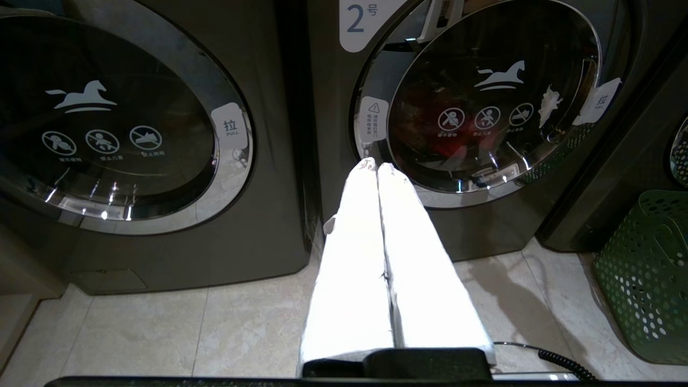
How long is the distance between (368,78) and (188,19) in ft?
0.959

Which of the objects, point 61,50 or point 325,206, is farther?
point 325,206

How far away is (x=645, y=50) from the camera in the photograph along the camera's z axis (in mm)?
645

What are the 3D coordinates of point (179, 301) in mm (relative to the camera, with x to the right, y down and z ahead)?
(-485, 308, 1047)

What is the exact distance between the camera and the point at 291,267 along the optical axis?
1065 millimetres

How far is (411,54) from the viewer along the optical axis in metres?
0.593

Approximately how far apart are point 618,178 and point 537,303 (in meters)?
0.407

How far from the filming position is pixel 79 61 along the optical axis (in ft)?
1.771

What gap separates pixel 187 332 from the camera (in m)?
0.984

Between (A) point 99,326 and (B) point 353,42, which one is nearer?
(B) point 353,42

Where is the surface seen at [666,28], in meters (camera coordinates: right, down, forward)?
(0.569, -0.298, 0.618)

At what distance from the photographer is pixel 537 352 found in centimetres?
93.6

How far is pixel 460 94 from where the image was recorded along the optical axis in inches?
26.34

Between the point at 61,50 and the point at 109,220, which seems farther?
the point at 109,220

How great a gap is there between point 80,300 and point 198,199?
0.625 metres

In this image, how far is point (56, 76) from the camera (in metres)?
0.553

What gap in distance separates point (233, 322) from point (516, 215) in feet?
2.799
